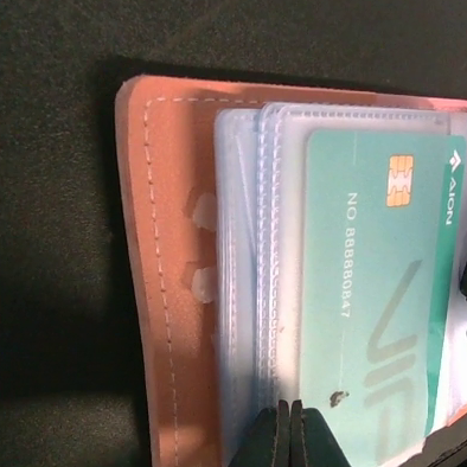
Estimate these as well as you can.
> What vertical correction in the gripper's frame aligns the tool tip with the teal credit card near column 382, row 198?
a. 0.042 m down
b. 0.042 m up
b.
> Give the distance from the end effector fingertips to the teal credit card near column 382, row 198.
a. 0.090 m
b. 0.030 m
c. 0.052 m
c.
